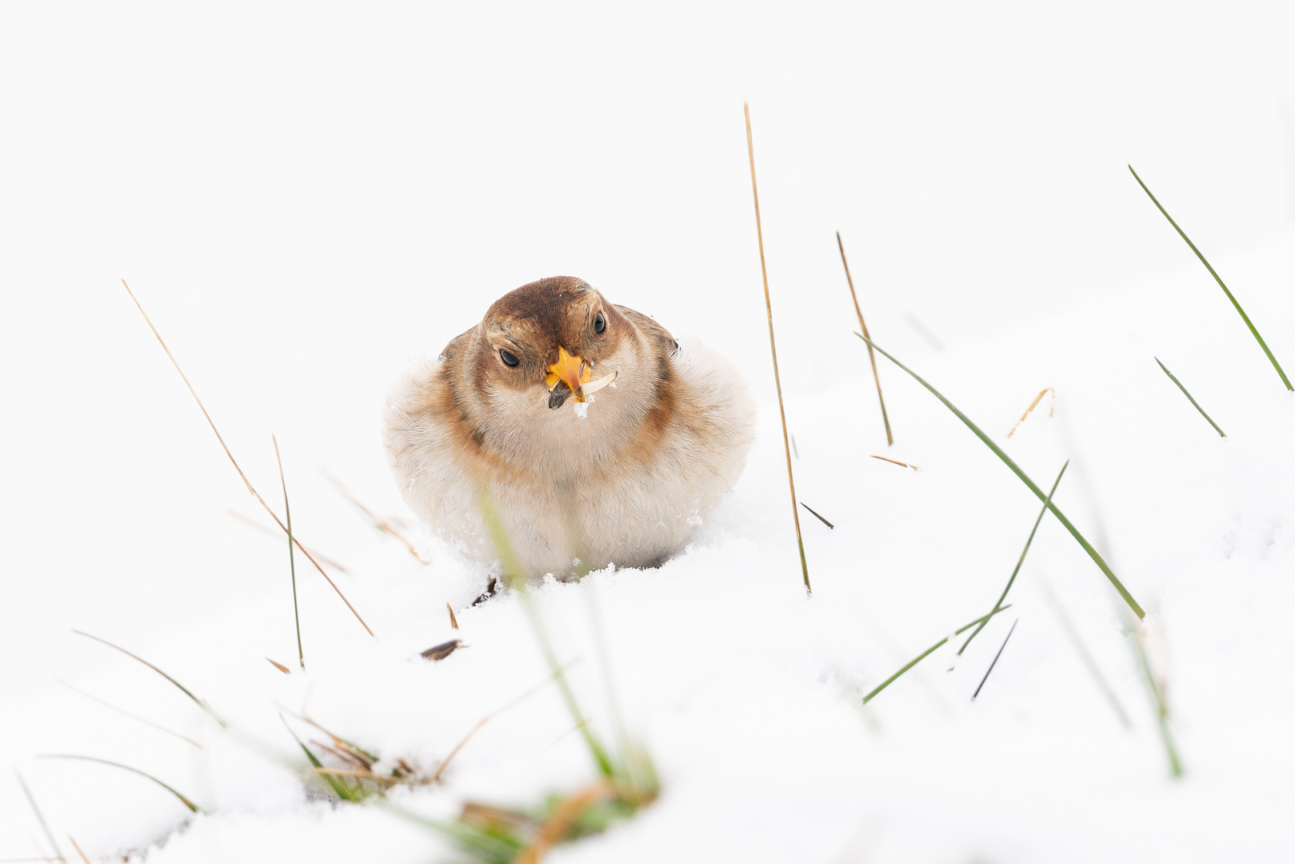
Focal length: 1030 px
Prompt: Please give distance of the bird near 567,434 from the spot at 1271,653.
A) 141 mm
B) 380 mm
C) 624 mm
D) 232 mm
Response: A

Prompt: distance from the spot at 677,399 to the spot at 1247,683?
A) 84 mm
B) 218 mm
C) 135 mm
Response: C

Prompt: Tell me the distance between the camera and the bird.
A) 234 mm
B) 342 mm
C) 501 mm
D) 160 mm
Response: A

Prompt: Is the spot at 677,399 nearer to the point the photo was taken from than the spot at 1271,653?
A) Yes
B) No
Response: B

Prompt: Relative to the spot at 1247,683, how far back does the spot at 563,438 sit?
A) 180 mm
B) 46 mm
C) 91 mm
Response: C

